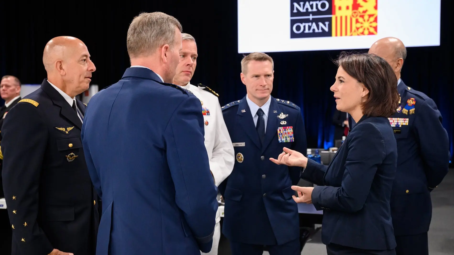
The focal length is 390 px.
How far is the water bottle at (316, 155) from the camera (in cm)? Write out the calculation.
Edge pixels: (318, 149), (312, 159)
Actual size ≈ 15.4 cm
Size in the image = sqrt((318 - 312)^2 + (159 - 149)^2) = 12 px
Distance = focal length * actual size / size in the image = 390 * 15.4 / 12 = 500.5 cm
